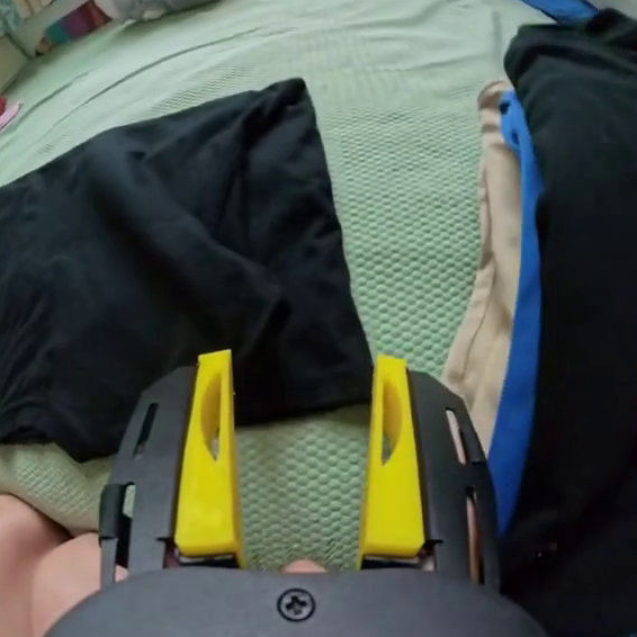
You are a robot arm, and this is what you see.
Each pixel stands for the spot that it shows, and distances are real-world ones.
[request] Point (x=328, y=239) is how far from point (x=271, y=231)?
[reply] 1.6 inches
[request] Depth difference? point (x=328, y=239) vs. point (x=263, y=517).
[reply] 2.2 inches
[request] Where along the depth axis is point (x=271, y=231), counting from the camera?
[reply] 8.9 inches
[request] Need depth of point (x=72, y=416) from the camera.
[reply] 7.3 inches
